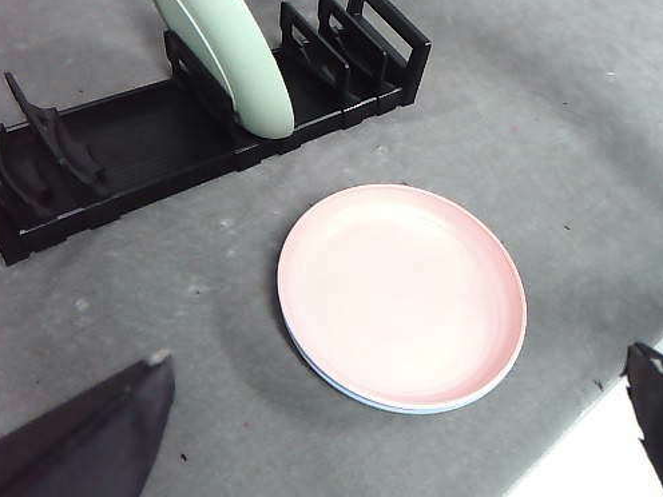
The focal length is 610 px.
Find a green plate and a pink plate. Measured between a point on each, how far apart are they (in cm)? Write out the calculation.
Green plate: at (211, 19), depth ~ 41.2 cm
Pink plate: at (400, 291), depth ~ 50.7 cm
Gap in the image plane ~ 23.4 cm
Depth gap = 50.7 - 41.2 = 9.5 cm
Distance = sqrt(gap in the image plane**2 + depth gap**2) = sqrt(23.4**2 + 9.5**2) = 25.3 cm
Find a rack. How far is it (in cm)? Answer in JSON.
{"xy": [98, 146], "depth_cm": 52.5}
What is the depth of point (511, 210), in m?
0.60
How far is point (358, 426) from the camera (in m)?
0.44
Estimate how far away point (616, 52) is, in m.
0.81
